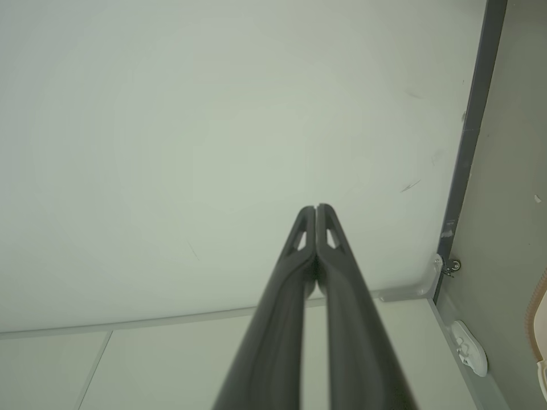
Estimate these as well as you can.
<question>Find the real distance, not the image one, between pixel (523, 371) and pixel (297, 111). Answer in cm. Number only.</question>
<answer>83.7</answer>
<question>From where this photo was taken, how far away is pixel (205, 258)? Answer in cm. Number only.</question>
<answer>92.5</answer>
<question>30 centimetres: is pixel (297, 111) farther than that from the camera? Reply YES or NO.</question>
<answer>YES.</answer>
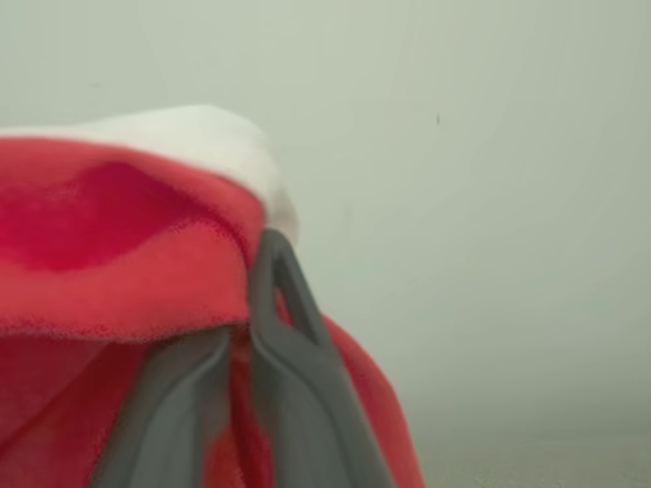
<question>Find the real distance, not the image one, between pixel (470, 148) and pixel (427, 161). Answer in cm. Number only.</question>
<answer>4.4</answer>
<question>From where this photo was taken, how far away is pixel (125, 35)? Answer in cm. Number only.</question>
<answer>52.2</answer>
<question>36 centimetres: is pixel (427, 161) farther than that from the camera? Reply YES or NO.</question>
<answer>YES.</answer>
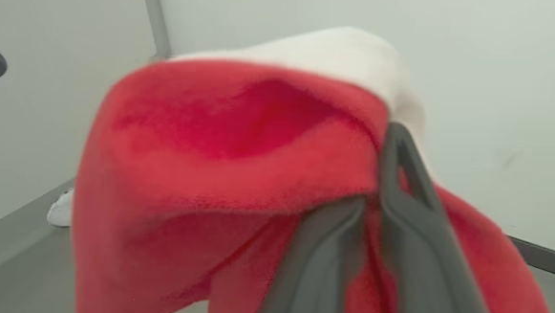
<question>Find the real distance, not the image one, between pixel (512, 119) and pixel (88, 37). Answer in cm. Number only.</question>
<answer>74.0</answer>
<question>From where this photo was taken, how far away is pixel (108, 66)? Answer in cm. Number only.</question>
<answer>94.0</answer>
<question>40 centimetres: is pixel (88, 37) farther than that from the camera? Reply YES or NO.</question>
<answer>YES.</answer>
